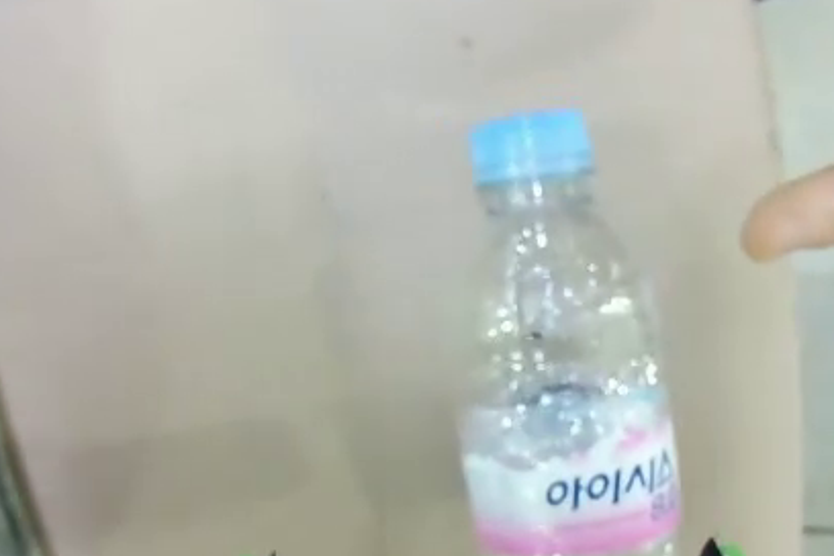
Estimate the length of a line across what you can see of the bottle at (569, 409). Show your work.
Real span ≈ 5.4 cm
Opposite edges: (460, 427), (664, 394)
Apparent span = √((664 - 460)² + (427 - 394)²) = 207 px
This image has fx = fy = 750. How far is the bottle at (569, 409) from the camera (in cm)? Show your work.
Distance from the camera = focal length × real span / apparent span = 750 × 5.4 / 207 = 19.6 cm
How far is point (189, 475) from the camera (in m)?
0.23
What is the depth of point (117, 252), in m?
0.21
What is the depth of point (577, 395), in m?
0.18
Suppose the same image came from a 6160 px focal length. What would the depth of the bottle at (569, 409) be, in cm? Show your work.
Distance from the camera = focal length × real span / apparent span = 6160 × 5.4 / 207 = 160.7 cm
